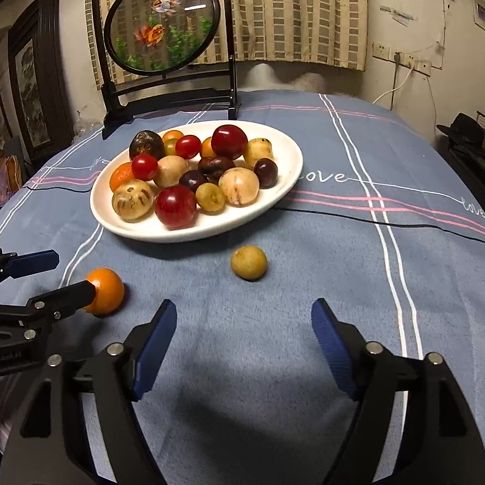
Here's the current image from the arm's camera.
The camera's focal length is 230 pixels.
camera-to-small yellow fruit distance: 16.4 centimetres.
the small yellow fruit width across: 2.8 centimetres.
